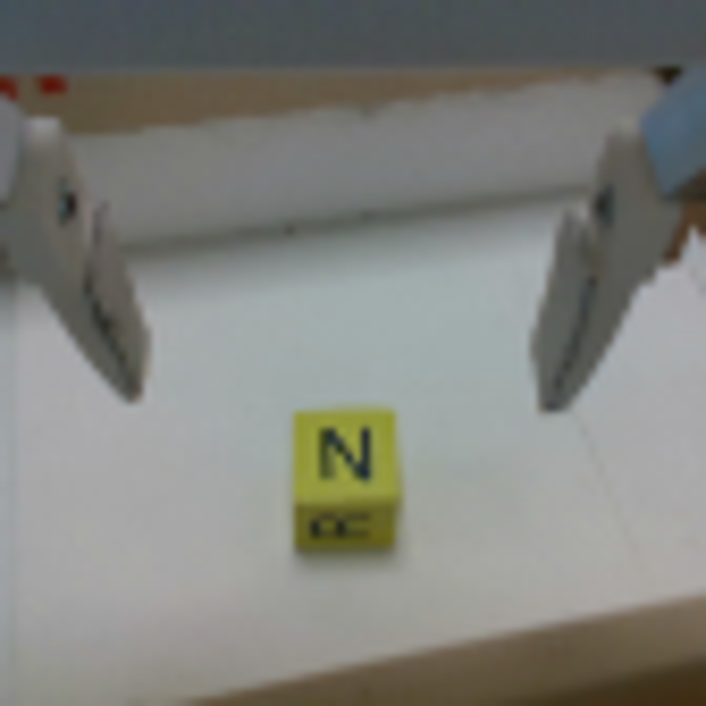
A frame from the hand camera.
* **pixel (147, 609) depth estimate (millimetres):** 287
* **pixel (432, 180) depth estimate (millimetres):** 394
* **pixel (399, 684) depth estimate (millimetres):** 210
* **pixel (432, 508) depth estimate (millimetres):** 312
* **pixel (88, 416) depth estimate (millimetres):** 331
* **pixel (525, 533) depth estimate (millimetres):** 308
